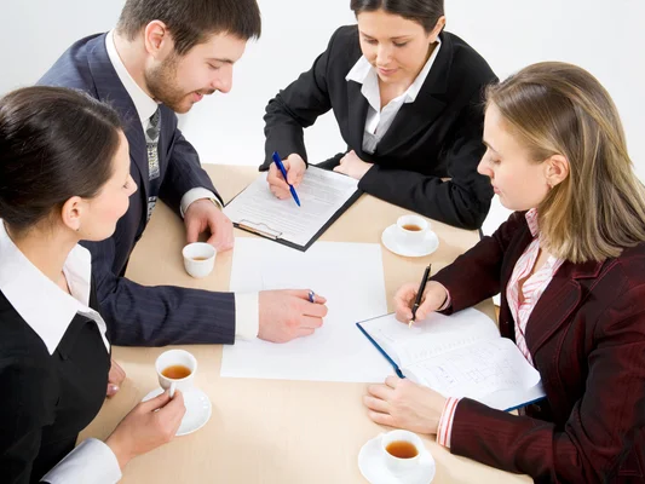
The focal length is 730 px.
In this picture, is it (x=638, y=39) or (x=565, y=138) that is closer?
(x=565, y=138)

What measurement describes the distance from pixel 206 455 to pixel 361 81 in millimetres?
1348

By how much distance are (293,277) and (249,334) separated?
26 centimetres

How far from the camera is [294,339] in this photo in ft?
5.06

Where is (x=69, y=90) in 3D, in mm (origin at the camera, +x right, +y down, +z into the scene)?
(-433, -260, 1240)

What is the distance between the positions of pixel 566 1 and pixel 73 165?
278 centimetres

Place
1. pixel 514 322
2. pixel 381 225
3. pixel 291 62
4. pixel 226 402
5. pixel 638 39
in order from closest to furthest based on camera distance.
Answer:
pixel 226 402, pixel 514 322, pixel 381 225, pixel 638 39, pixel 291 62

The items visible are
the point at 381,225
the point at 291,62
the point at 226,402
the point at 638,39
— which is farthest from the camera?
the point at 291,62

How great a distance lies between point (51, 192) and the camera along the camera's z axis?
1.14m

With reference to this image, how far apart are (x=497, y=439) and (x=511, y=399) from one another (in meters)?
0.14

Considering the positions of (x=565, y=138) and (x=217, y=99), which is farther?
(x=217, y=99)

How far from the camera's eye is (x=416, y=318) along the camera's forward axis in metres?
1.62

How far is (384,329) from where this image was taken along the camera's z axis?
5.22ft

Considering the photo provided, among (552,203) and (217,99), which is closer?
(552,203)

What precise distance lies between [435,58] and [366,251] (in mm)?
674

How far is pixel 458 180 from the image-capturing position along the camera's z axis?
2.05 meters

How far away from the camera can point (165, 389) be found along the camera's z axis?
1.32 metres

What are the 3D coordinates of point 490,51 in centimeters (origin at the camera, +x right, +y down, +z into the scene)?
(81, -92, 350)

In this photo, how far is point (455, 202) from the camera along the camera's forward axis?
6.51 ft

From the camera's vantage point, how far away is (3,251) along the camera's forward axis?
1.16 metres

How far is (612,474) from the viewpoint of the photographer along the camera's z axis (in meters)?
1.44

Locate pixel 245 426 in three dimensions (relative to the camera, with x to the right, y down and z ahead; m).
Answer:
(-0.14, 0.34, 1.33)

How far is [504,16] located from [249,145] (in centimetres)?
141
